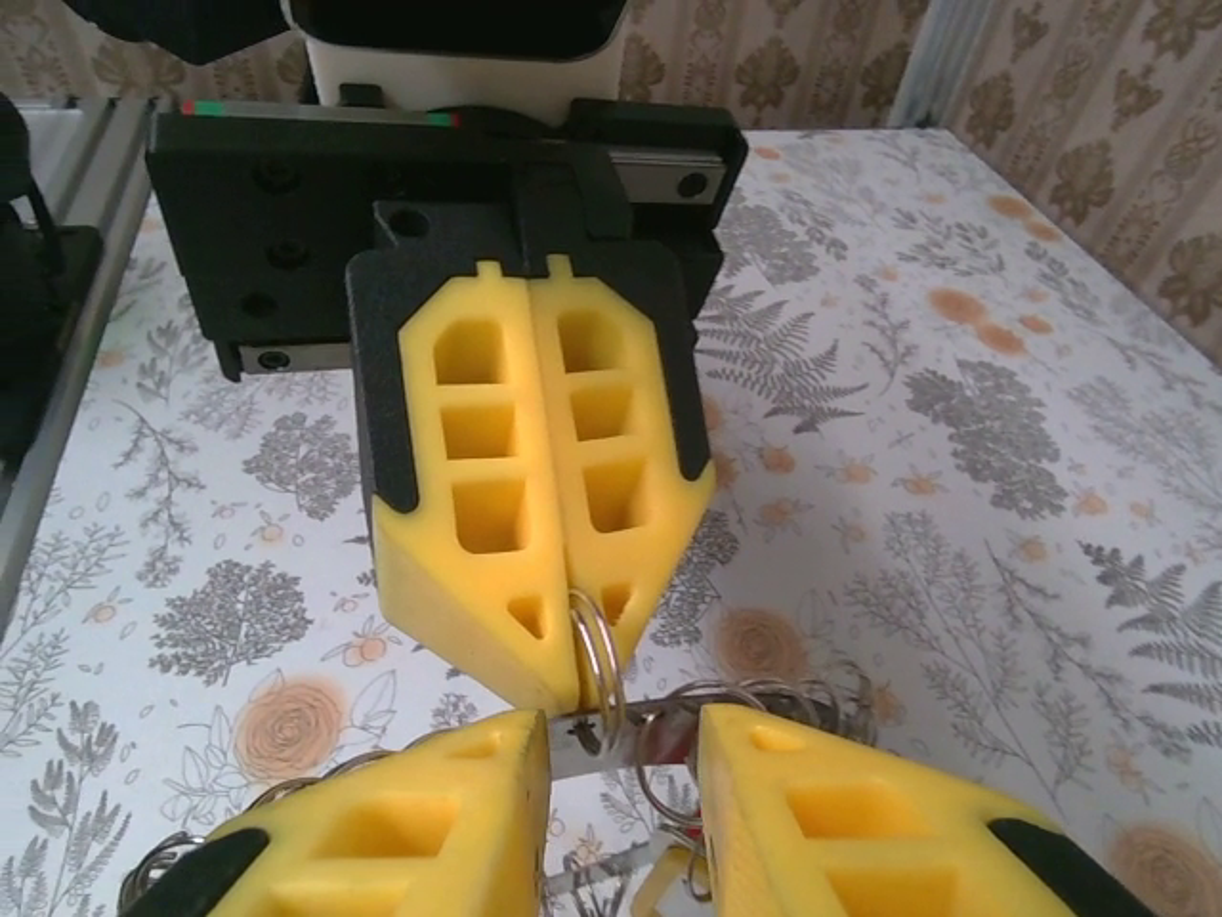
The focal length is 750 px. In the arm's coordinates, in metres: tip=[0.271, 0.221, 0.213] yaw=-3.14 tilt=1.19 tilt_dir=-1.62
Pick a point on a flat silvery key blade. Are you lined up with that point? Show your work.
Flat silvery key blade: at (608, 738)
Spot straight below the gripper: below the image
Offset right in the image ≈ -0.001 m
Offset up in the image ≈ 0.006 m
Image right, in the arm's axes = (cos(yaw), sin(yaw)) = (cos(-3.14), sin(-3.14)) = (-1.000, -0.002)
Image up, in the arm's axes = (-sin(yaw), cos(yaw)) = (0.002, -1.000)
Move = offset right × image right + offset up × image up = -0.001 × (-1.000, -0.002) + 0.006 × (0.002, -1.000) = (0.001, -0.006) m
Target = tip + move = (0.271, 0.221) + (0.001, -0.006) = (0.272, 0.215) m
Length of the move = √(0.001² + (-0.006)²) = 0.006 m
Lined up (within 0.02 m)? 0.006 < 0.02, so yes
